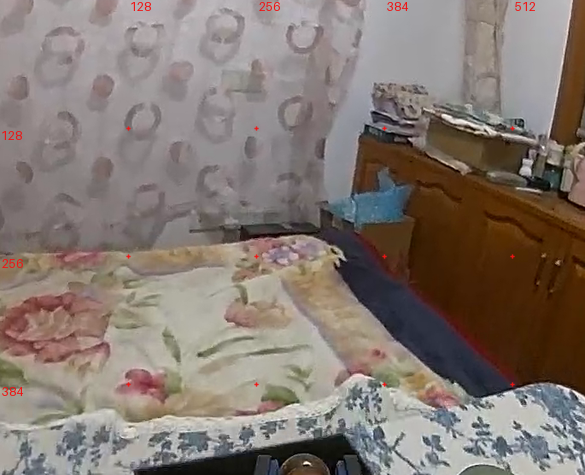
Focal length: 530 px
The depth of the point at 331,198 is 2.4 metres.
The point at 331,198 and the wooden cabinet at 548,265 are 1.2 metres apart.
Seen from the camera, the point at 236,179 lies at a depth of 2.2 metres.
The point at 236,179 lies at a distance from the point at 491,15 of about 1.3 metres.
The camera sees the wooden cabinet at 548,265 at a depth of 1.5 metres.
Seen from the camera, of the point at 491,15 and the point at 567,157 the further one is the point at 491,15.
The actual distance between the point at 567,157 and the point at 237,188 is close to 1.3 metres.
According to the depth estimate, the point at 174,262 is 1.3 metres from the camera.
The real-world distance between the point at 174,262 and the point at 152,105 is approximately 0.9 metres.
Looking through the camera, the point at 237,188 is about 2.2 metres away.
